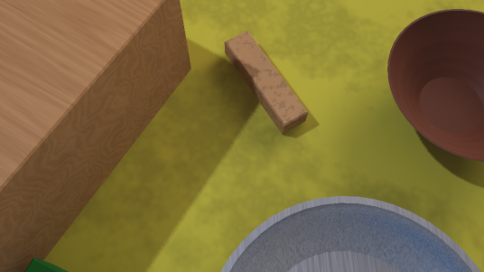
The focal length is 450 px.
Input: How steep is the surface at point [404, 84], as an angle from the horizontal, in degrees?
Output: 46
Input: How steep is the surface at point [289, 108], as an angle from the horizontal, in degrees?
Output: 0
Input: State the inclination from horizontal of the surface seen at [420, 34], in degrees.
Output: 51
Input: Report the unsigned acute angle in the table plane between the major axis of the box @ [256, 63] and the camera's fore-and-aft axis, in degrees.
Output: 33
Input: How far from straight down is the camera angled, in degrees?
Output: 23
